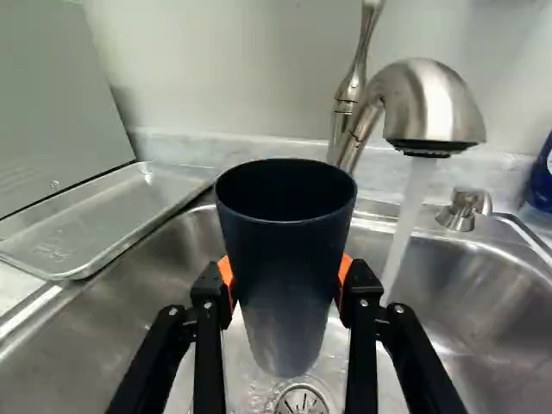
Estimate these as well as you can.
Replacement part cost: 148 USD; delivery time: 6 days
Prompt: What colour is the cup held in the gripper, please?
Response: The cup is dark blue.

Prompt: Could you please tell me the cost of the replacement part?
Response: The replacement part costs 148 USD.

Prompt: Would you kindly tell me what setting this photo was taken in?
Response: It was taken at a stainless steel sink, with a pale wall behind it.

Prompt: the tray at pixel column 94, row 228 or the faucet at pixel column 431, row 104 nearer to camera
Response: the faucet

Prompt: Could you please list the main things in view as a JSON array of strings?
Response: ["cup", "faucet", "sink", "tray", "drain", "gripper"]

